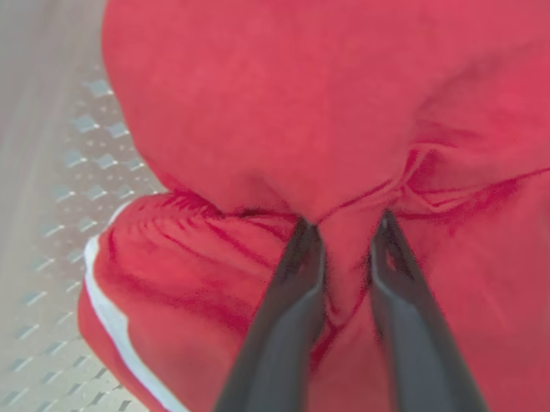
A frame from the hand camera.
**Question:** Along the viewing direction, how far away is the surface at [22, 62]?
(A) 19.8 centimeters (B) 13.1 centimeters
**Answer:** B

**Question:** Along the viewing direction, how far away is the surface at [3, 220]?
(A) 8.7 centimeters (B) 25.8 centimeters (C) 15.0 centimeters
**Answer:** C

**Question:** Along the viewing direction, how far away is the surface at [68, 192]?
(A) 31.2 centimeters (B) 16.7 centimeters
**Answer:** B

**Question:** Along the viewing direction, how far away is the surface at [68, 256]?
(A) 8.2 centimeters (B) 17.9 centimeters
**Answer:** B

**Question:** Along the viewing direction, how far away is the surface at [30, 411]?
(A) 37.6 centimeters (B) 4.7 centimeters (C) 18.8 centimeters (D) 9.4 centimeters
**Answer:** C

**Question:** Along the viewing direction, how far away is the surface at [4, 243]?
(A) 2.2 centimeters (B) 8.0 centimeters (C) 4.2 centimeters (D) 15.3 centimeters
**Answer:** D

